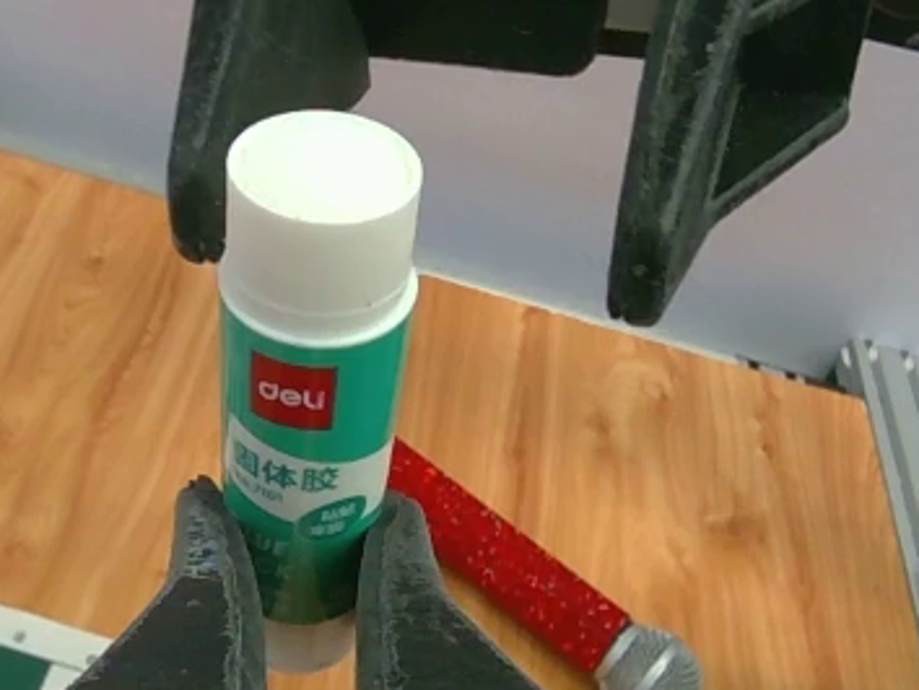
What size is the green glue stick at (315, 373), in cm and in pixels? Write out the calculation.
Physical span: about 5.0 cm
Edges: (308, 671), (322, 113)
Span in pixels = sqrt((322 - 308)^2 + (671 - 113)^2) = 558 px
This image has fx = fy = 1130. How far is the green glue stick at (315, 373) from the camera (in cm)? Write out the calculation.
Distance from the camera = focal length * physical span / span in pixels = 1130 * 5.0 / 558 = 10.1 cm
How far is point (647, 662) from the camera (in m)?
0.562
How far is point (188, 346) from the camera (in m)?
0.705
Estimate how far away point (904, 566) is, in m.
0.713
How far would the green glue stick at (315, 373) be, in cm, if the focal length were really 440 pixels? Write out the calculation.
Distance from the camera = focal length * physical span / span in pixels = 440 * 5.0 / 558 = 3.9 cm
